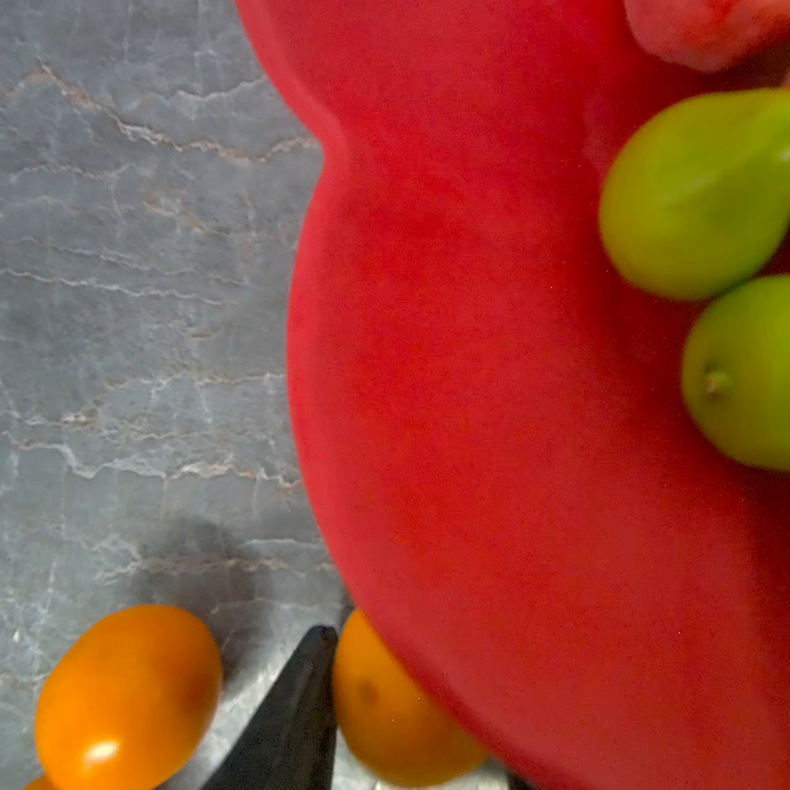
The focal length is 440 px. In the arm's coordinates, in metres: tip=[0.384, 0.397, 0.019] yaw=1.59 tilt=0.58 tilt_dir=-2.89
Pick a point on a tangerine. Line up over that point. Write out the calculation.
Tangerine: at (394, 704)
Where the gripper would land: (420, 646)
Error right in the picture ≈ -0.002 m
Error up in the picture ≈ 0.000 m
Picture right, in the arm's axes = (cos(yaw), sin(yaw)) = (cos(1.59), sin(1.59)) = (-0.019, 1.000)
Picture up, in the arm's axes = (-sin(yaw), cos(yaw)) = (-1.000, -0.019)
Move = error right · picture right + error up · picture up = -0.002 · (-0.019, 1.000) + 0.000 · (-1.000, -0.019) = (0.000, -0.002) m
New position = tip + move = (0.384, 0.397) + (0.000, -0.002) = (0.384, 0.395) m
Length of the move = √(0.000² + (-0.002)²) = 0.002 m
Lined up before moving (within 0.02 m)? 0.002 < 0.02, so yes
